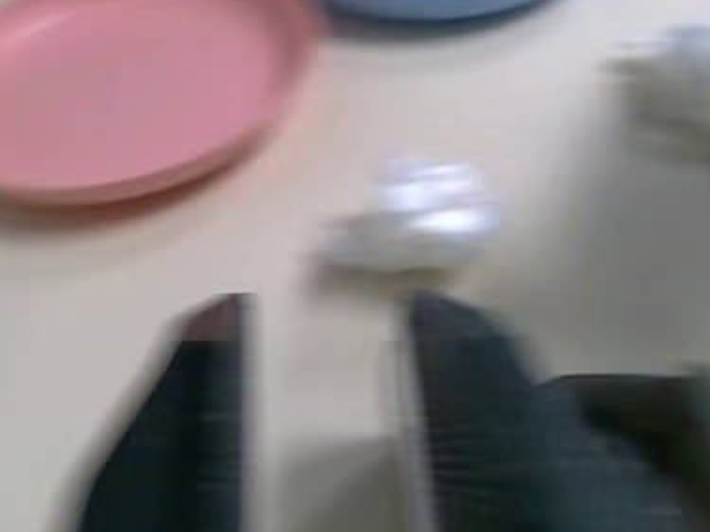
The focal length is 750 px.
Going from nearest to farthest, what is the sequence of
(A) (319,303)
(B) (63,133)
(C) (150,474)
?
(C) (150,474) < (A) (319,303) < (B) (63,133)

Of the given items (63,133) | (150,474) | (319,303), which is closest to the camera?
(150,474)

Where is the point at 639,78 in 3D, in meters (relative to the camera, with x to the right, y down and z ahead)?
(0.124, -0.083, 0.342)

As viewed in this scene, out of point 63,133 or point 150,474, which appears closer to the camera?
point 150,474

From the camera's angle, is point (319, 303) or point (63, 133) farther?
point (63, 133)

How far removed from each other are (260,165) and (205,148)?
0.082 ft

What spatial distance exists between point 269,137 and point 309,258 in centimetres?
7.6

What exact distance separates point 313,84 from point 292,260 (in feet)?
0.370

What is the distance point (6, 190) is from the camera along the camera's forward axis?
0.292m

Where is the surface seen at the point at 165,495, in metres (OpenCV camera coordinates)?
(-0.016, 0.020, 0.064)

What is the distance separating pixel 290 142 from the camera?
1.065 ft

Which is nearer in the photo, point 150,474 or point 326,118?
point 150,474

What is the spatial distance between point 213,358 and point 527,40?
33.0 cm

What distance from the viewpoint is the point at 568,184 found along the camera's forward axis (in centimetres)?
30.0

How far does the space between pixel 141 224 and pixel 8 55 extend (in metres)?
0.168

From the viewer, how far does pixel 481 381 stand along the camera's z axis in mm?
74

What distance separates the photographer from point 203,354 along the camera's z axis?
0.079 metres

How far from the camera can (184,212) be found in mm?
297

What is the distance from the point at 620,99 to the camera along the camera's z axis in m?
0.337

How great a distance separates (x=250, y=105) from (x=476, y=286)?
0.143m

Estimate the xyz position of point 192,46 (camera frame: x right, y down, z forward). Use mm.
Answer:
(-84, -114, 379)

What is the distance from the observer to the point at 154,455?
0.219 feet

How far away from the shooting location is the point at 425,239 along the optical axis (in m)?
0.260
